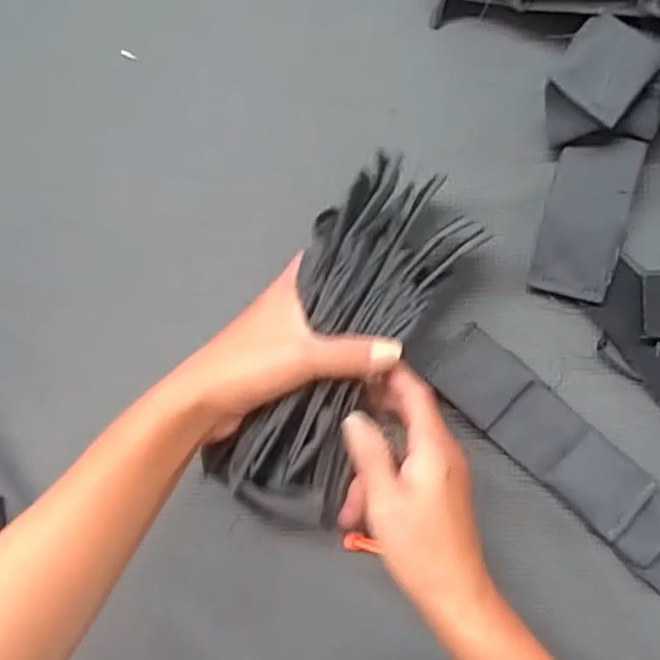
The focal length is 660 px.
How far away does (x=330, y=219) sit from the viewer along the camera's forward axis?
1.161 feet

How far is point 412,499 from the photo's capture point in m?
0.321

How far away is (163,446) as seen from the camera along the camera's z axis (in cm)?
31.9

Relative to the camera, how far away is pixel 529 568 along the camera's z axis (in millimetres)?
410

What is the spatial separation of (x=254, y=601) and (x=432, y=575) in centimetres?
20.0

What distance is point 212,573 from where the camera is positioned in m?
0.485

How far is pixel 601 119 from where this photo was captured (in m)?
0.361

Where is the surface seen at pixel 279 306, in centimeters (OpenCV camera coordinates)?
(-2.6, -1.2, 36.2)

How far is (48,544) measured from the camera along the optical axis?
0.975 ft

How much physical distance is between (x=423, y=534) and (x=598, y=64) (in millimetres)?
271

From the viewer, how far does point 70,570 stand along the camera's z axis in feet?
0.980

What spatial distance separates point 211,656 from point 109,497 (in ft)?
0.746

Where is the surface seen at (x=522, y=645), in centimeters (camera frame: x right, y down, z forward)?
(9.3, 15.2, 31.1)

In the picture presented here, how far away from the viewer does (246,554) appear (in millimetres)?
477

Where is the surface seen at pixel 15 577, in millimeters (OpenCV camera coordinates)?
(-134, 107, 290)

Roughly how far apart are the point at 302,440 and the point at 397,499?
0.208ft
